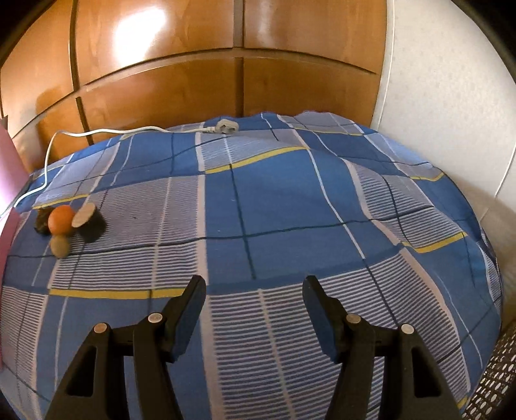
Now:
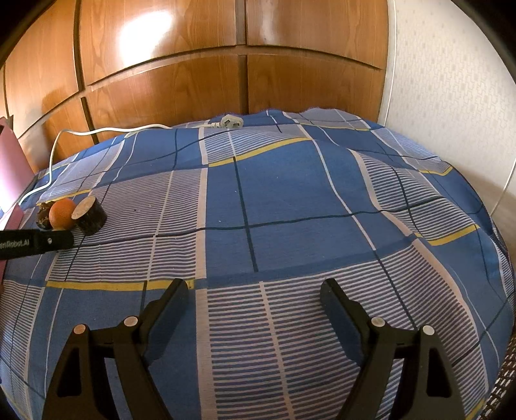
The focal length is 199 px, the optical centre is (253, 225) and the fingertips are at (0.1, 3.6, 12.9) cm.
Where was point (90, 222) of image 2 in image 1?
[90, 229]
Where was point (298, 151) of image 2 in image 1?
[293, 160]
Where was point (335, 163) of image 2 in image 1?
[329, 173]
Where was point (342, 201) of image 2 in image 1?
[334, 210]
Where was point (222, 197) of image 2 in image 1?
[220, 205]
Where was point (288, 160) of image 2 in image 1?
[283, 168]
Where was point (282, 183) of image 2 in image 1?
[278, 192]
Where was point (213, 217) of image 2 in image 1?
[212, 226]
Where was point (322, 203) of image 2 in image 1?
[315, 213]
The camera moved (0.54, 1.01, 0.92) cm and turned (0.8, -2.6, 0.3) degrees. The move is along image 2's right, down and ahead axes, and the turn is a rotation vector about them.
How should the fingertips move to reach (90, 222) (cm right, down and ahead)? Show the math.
Same point in image 1: (90, 229)
Lens distortion: too large to triangulate
Depth ≈ 14.4 cm
Right of the camera ≈ -15.9 cm
Down from the camera ≈ -0.3 cm
From the fingertips = (right, down, depth) − fingertips = (-15.9, -0.3, 14.4) − (0.1, 3.6, 12.9) = (-16.0, -3.9, 1.5) cm
Is that point where the fingertips would close? no
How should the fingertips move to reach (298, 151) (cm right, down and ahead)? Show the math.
Same point in image 1: (293, 160)
Lens distortion: too large to triangulate
Depth ≈ 20.2 cm
Right of the camera ≈ 4.9 cm
Down from the camera ≈ -8.1 cm
From the fingertips = (right, down, depth) − fingertips = (4.9, -8.1, 20.2) − (0.1, 3.6, 12.9) = (4.8, -11.7, 7.3) cm
Is that point where the fingertips would close? no
